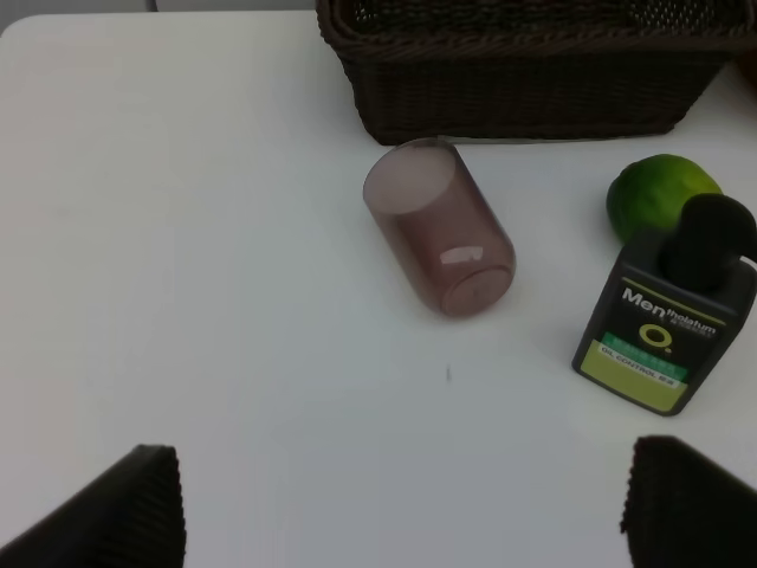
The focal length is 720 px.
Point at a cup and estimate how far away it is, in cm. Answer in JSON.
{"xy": [441, 244], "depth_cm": 40.4}
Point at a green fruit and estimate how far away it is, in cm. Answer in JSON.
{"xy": [655, 188], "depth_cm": 44.2}
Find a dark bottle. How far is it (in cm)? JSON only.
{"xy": [667, 326], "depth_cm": 34.4}
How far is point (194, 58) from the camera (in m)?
0.59
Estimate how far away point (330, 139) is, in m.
0.54
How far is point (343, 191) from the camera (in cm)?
50.6
